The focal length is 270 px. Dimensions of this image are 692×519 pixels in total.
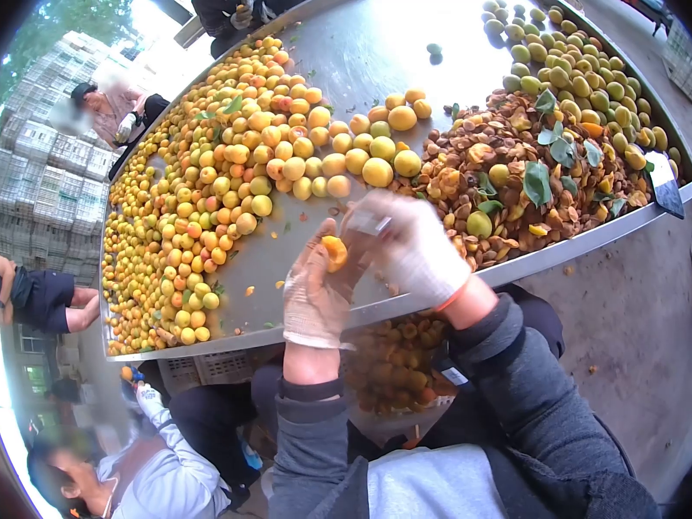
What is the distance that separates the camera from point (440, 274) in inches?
8.61

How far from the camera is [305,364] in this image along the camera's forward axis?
0.267m

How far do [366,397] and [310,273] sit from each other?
488 mm

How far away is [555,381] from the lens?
18.4 cm

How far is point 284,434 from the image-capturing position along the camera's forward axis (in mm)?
256

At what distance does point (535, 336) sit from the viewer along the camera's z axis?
0.224 metres

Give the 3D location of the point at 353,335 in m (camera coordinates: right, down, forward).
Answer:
(0.020, 0.203, 0.696)

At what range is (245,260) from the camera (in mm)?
560

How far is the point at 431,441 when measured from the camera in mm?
371

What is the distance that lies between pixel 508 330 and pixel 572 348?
2.366ft

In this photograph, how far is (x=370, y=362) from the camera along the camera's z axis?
62.9cm

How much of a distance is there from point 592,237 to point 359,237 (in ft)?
1.277

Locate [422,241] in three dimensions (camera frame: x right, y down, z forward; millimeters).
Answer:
(64, -15, 218)

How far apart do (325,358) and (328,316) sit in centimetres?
4.8

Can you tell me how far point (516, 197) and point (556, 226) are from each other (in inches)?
2.88

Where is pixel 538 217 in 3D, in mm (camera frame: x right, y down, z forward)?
(262, -59, 292)

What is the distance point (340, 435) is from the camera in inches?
10.88
